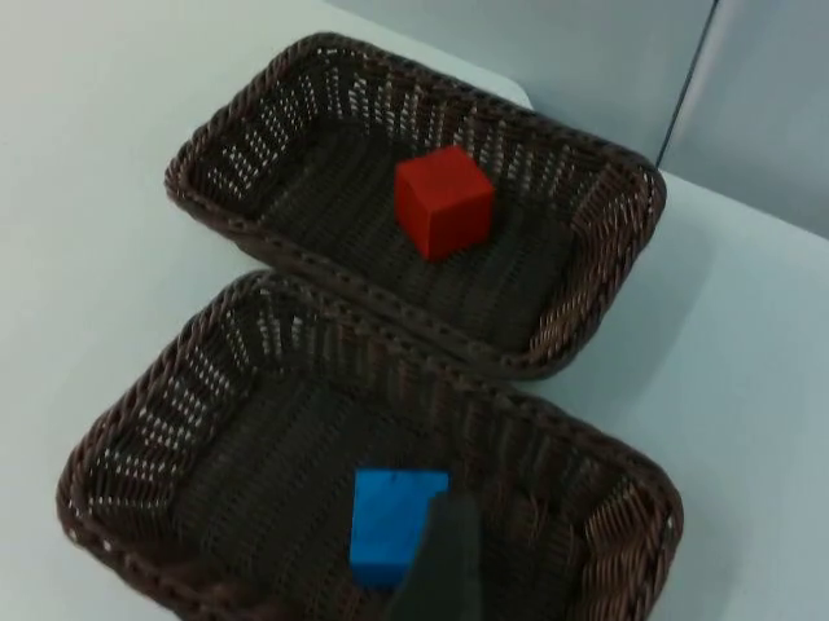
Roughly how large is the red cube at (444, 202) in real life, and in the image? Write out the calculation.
True span ≈ 6.7 cm
Edge pixels: (424, 155), (464, 248)
Apparent span = √((464 − 424)² + (248 − 155)²) = 101 px
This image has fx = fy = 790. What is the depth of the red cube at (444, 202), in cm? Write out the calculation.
Distance = focal length × true span ÷ apparent span = 790 × 6.7 ÷ 101 = 52.4 cm
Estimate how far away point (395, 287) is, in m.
0.525
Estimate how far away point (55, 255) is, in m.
0.567
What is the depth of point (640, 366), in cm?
51.3
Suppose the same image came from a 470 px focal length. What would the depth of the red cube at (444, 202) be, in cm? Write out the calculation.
Distance = focal length × true span ÷ apparent span = 470 × 6.7 ÷ 101 = 31.2 cm
